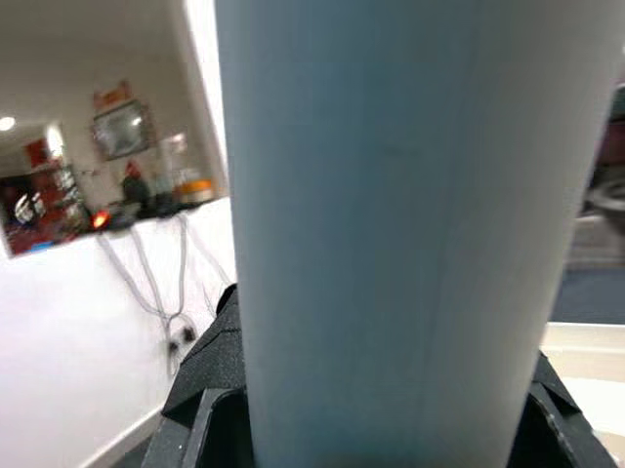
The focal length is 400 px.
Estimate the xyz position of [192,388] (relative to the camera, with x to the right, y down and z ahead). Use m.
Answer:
(-0.020, 0.026, 0.065)

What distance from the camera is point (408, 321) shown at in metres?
0.048

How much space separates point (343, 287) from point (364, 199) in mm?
12

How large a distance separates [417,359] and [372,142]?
0.093 ft

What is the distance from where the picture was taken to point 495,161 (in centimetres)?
4.1

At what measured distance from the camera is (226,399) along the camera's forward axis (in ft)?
0.206

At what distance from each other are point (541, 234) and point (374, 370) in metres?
0.027

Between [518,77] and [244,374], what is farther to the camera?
[244,374]

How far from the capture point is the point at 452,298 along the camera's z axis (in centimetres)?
4.7

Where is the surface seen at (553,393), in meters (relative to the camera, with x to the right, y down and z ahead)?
(0.041, 0.028, 0.066)

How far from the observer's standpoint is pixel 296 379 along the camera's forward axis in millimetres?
56

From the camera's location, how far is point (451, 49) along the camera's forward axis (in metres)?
0.038

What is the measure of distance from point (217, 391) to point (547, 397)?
0.055 metres

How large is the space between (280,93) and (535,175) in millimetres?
29

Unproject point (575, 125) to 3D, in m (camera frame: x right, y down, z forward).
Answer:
(0.029, -0.012, 0.042)

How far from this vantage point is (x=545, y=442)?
6.3 cm

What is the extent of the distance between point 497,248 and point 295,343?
0.029 metres

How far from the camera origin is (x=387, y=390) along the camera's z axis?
0.175 ft

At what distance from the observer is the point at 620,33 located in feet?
0.136

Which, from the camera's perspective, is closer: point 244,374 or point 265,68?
point 265,68
